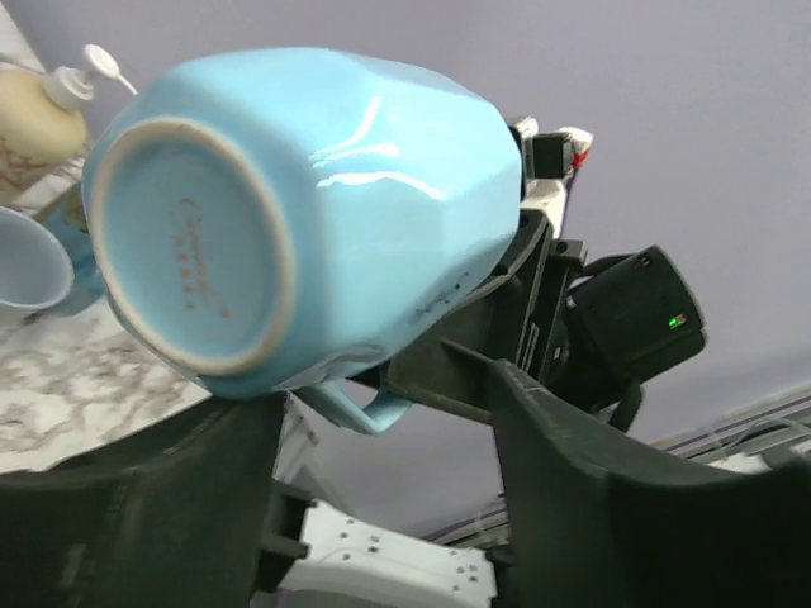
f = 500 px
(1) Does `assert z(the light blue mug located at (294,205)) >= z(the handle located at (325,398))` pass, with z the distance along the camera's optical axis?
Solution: no
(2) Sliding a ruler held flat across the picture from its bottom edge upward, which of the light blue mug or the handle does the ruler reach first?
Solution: the handle
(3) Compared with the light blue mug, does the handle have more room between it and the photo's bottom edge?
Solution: no
